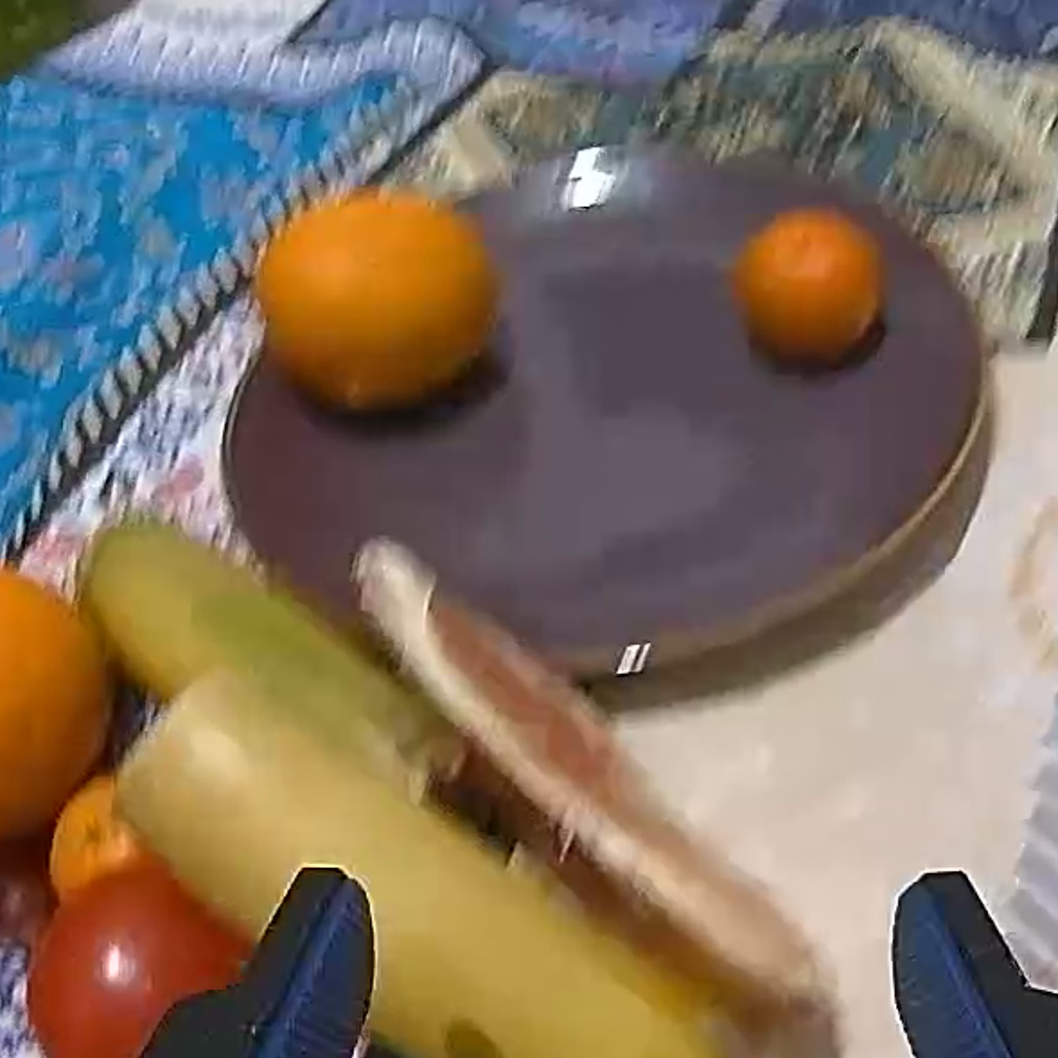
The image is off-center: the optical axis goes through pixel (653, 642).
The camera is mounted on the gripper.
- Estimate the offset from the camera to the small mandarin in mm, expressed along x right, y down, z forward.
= (46, -84, 259)
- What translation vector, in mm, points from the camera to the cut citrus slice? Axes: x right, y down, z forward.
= (-3, 28, 179)
